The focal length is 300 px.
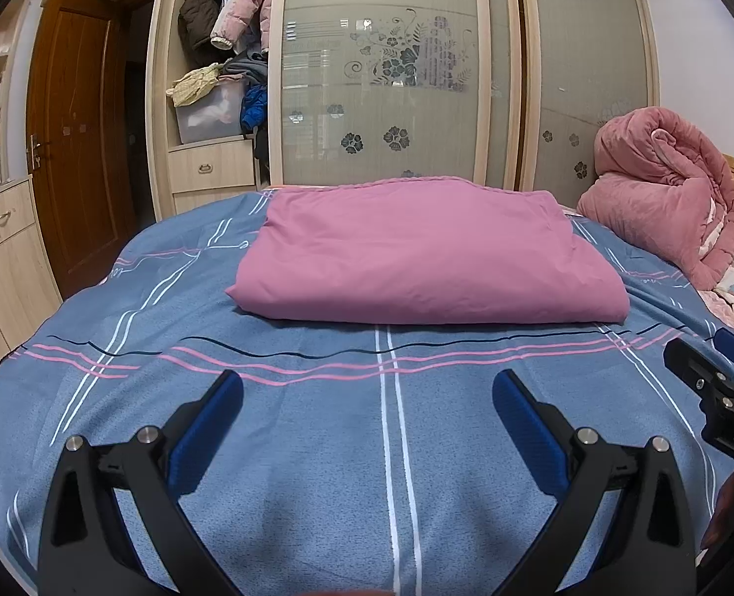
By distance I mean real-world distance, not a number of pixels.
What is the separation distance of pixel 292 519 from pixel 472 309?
0.850ft

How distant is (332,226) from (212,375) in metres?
0.243

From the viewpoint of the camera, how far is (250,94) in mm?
911

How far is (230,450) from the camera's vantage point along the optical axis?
177 mm

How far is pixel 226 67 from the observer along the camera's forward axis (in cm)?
87.5

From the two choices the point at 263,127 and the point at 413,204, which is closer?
the point at 413,204

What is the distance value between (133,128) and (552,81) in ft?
8.970

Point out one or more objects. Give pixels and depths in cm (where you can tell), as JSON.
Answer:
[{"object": "brown door", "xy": [75, 134]}, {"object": "large pink cloth", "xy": [425, 258], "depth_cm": 31.3}, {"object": "rolled pink quilt", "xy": [662, 199]}, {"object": "blue striped bed cover", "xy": [317, 440], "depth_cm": 19.6}]

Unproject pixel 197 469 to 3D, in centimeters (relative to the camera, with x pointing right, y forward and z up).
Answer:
(-4.7, 6.6, -4.9)

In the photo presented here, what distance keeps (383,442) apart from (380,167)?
1.034 metres

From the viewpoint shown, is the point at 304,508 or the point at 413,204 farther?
the point at 413,204

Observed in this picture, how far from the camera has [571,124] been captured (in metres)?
0.902

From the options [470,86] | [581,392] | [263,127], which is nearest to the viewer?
[581,392]

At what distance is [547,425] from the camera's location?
0.070 metres

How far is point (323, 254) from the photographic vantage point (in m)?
0.337

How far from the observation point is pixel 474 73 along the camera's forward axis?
0.841m

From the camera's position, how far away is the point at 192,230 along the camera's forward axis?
55.7 centimetres

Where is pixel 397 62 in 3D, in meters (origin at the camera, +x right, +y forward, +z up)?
(0.109, 0.840, 0.837)
